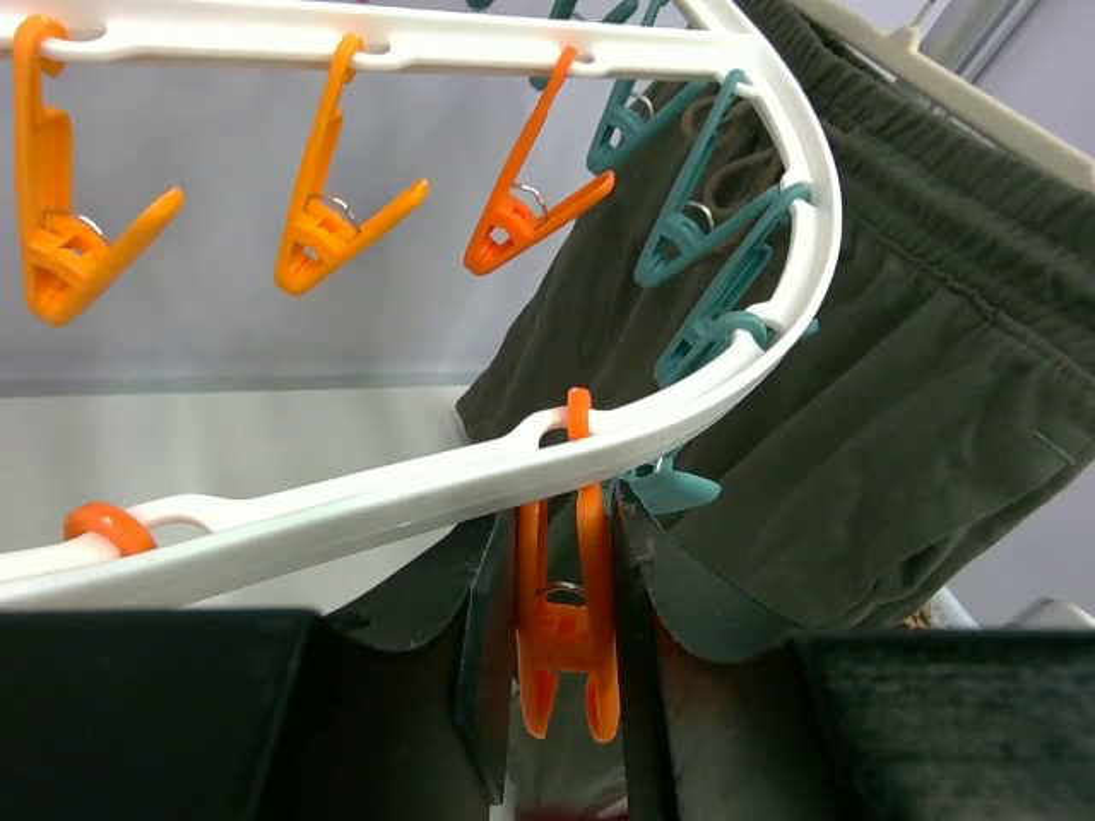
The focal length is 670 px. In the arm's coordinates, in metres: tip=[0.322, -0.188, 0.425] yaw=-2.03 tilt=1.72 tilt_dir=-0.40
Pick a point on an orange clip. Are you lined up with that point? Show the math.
Orange clip: at (565, 657)
Going straight down, the gripper lands: below the picture
Gap right in the picture ~ -0.001 m
Gap up in the picture ~ -0.042 m (measured in the arm's xy plane; from this camera angle, the point appears above the landing spot)
Picture right, in the arm's axes = (cos(yaw), sin(yaw)) = (cos(-2.03), sin(-2.03)) = (-0.443, -0.896)
Picture up, in the arm's axes = (-sin(yaw), cos(yaw)) = (0.896, -0.443)
Move = gap right * picture right + gap up * picture up = -0.001 * (-0.443, -0.896) + (-0.042) * (0.896, -0.443) = (-0.037, 0.020) m
Target = tip + move = (0.322, -0.188) + (-0.037, 0.020) = (0.285, -0.168) m
Length of the move = sqrt((-0.037)**2 + 0.020**2) = 0.042 m
Lined up (within 0.02 m)? 0.042 >= 0.02, so no
